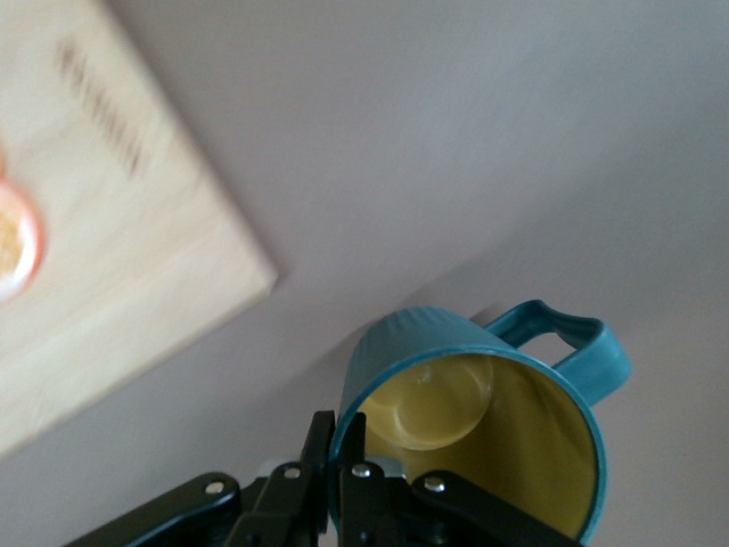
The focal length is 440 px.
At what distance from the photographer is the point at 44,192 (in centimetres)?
22.0

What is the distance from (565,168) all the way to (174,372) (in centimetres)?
24.5

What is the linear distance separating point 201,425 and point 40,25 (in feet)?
0.729

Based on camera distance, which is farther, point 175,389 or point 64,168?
point 175,389

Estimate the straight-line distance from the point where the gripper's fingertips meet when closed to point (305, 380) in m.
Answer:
0.090

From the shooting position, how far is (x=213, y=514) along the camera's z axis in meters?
0.102

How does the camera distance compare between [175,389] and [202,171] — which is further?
[175,389]

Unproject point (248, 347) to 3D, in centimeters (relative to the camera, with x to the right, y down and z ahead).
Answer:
(-6.7, 4.0, 24.8)

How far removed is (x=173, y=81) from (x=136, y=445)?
20.5 cm

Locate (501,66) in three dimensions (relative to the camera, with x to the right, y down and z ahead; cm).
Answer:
(7.2, -11.1, 23.3)

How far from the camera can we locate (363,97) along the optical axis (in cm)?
23.4

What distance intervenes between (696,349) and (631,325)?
0.135 ft

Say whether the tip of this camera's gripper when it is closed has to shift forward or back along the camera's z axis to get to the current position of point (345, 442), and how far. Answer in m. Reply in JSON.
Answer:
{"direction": "back", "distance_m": 0.028}

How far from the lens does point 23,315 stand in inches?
8.90

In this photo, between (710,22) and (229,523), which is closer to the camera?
(229,523)

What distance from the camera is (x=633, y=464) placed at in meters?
0.257

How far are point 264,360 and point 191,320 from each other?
0.149ft

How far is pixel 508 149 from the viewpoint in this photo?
23.8 centimetres

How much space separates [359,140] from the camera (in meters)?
0.237

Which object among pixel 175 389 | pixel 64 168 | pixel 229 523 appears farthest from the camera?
pixel 175 389

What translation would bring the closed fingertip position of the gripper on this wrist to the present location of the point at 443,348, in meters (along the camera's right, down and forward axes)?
(0.034, -0.037, -0.029)

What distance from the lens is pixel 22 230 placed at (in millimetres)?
220

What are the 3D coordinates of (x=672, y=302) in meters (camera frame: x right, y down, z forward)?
(0.173, 0.015, 0.247)

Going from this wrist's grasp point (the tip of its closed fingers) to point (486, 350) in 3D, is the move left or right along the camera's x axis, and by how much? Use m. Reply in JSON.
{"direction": "right", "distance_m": 0.047}

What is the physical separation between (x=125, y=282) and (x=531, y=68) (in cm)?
24.1

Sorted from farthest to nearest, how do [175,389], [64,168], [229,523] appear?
[175,389] > [64,168] > [229,523]

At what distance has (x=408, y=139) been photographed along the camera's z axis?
0.777 ft
